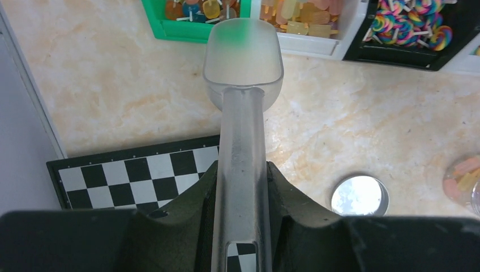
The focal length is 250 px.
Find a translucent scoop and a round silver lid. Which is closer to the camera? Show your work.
Translucent scoop: pixel (244, 65), depth ≈ 13.7 cm
Round silver lid: pixel (360, 194), depth ≈ 37.2 cm
Compare the depths: 13.7 < 37.2
Answer: translucent scoop
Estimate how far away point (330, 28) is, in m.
0.306
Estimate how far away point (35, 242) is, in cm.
3.1
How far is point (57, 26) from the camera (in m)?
0.348
